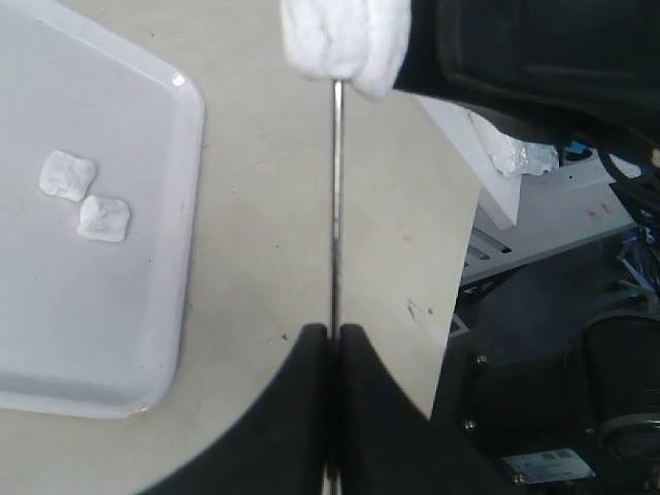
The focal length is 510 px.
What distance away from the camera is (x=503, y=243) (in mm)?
1592

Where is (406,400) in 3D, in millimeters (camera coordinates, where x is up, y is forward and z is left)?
(-29, 84, -13)

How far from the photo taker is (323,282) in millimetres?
411

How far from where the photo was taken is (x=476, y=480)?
2.42 inches

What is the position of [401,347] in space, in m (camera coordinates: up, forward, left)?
(-0.107, 0.443, -0.064)

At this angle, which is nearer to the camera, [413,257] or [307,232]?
[307,232]

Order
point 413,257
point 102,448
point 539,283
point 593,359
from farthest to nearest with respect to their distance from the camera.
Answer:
point 539,283 → point 413,257 → point 593,359 → point 102,448

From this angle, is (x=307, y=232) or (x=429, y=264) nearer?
(x=307, y=232)

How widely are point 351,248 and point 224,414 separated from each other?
20.0 cm

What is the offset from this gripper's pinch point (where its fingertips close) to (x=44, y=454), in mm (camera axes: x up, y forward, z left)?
(-71, 110, 129)

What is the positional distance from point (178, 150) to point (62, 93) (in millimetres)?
79

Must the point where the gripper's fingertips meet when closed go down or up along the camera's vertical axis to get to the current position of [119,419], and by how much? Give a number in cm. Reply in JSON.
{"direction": "down", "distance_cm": 6.6}

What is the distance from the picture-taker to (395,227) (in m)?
0.527

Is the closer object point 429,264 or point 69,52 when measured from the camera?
point 69,52

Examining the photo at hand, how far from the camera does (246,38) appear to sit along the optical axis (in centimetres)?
49.5

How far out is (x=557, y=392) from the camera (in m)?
0.378

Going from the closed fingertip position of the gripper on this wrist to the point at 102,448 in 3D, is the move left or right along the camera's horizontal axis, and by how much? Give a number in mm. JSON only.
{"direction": "left", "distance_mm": 111}

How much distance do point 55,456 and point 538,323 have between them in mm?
2475

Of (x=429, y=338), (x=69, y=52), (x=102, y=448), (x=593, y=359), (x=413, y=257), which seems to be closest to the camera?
(x=102, y=448)

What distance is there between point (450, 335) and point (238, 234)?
26.5 cm

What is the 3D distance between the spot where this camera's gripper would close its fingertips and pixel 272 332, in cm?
23.9

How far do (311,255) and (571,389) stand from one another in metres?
0.215

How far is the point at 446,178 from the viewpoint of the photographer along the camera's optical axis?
66.9 centimetres

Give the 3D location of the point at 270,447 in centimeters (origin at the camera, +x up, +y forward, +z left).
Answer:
(-3.0, 6.9, 0.8)

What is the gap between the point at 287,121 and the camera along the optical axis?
1.573ft

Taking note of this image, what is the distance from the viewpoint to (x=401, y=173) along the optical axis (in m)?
0.591

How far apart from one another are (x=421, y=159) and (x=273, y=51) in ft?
0.768
